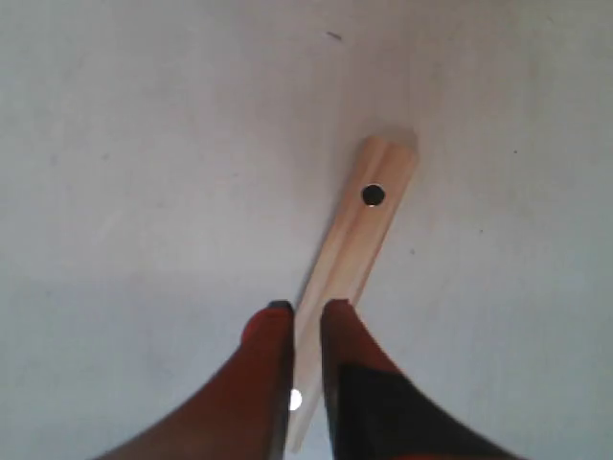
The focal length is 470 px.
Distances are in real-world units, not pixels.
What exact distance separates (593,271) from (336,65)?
0.108 meters

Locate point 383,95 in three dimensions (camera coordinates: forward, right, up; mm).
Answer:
(154, 26, 37)

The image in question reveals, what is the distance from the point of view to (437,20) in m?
0.151

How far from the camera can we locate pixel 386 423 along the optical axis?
0.222ft

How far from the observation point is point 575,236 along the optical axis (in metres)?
0.156

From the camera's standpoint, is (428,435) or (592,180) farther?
(592,180)

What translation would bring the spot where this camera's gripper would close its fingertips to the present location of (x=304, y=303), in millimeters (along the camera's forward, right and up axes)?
(42, -2, 0)

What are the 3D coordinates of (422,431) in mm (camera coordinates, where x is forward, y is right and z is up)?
(65, 16, -31)

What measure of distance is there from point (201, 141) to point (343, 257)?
0.203 ft

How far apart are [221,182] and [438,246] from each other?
0.251 ft

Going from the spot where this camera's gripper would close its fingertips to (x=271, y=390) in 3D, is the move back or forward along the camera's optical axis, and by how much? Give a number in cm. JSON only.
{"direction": "back", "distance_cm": 4.3}

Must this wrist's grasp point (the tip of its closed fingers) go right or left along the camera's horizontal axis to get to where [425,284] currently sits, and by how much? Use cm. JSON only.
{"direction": "right", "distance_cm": 3.9}

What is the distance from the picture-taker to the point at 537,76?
0.152 meters

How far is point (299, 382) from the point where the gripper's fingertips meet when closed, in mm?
53

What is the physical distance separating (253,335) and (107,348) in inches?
3.85

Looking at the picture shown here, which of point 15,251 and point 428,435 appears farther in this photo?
point 15,251

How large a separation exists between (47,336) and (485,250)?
15.6 centimetres

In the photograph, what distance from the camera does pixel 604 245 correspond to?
6.13 inches

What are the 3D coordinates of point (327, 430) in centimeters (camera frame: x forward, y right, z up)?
(16.9, 0.8, -7.9)

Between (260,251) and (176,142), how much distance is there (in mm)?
47

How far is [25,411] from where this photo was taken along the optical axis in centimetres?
17.4

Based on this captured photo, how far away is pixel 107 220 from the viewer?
0.165 m

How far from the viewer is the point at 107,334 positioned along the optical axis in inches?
6.66

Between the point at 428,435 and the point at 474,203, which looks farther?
the point at 474,203

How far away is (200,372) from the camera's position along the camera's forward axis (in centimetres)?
16.7
